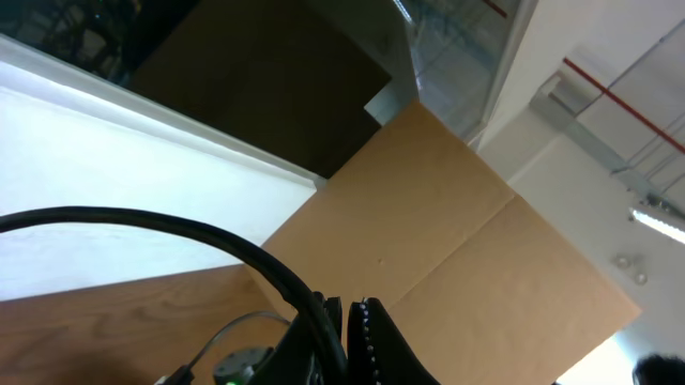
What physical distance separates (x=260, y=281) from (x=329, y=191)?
1.211ft

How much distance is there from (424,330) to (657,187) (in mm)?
3013

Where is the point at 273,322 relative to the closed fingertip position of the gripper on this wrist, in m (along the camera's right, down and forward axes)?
(-0.215, 0.357, 0.948)

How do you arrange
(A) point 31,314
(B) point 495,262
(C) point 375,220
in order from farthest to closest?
1. (C) point 375,220
2. (B) point 495,262
3. (A) point 31,314

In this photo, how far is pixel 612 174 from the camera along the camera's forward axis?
313.9 cm

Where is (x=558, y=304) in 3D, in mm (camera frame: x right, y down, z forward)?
(549, 288, 888)

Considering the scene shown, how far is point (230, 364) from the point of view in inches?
14.87

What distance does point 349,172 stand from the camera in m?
1.076

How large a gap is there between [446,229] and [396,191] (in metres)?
0.178

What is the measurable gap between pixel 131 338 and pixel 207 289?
27.8cm

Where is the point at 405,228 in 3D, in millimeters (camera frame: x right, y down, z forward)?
(174, 103, 1012)

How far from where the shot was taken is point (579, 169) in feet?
10.709

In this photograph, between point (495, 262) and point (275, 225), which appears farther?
point (275, 225)

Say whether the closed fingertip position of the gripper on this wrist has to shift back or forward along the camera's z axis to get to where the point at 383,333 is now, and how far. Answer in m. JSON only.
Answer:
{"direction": "back", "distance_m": 0.024}

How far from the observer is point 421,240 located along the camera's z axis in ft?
3.271

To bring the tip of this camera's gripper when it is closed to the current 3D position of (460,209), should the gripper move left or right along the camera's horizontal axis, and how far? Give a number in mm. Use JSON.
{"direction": "right", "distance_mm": 325}

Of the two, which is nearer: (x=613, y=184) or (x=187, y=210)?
(x=187, y=210)

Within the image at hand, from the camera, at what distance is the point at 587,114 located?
9.641 feet

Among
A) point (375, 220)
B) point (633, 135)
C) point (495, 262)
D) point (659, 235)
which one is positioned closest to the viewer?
point (495, 262)

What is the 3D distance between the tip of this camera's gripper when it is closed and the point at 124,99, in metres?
0.467

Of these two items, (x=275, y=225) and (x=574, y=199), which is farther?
(x=574, y=199)

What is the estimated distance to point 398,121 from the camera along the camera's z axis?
3.442 ft

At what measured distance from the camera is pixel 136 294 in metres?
0.724

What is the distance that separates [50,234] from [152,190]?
0.145 meters

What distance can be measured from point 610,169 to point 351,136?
3.081 metres

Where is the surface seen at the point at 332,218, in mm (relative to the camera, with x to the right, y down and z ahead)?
(-40, 80, 1074)

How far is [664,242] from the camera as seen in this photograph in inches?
119.40
